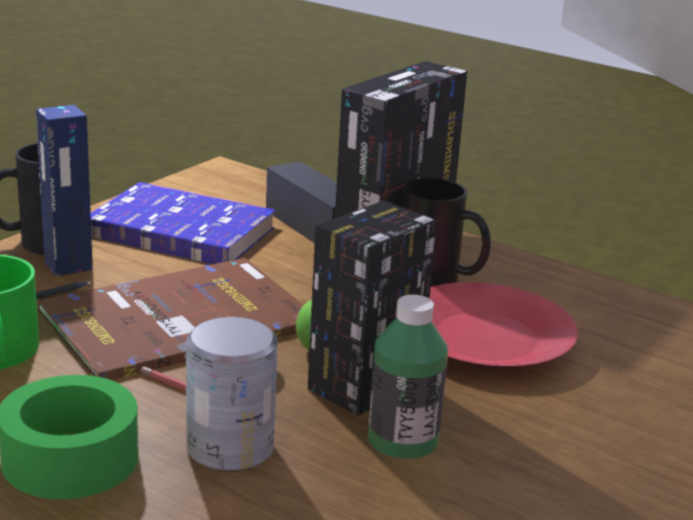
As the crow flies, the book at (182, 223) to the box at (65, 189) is 0.6 feet.
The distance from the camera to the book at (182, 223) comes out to 4.5 feet.
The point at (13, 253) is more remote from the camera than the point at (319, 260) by 1.0 feet.
